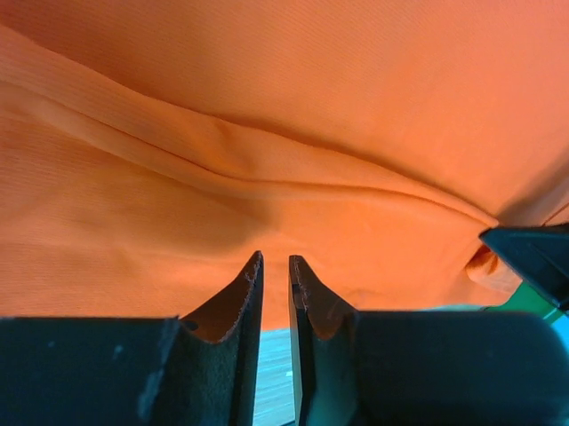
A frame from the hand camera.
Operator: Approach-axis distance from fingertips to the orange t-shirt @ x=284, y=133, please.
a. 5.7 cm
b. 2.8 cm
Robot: b. 2.8 cm
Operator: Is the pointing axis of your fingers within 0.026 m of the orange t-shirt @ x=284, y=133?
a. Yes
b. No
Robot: b. No
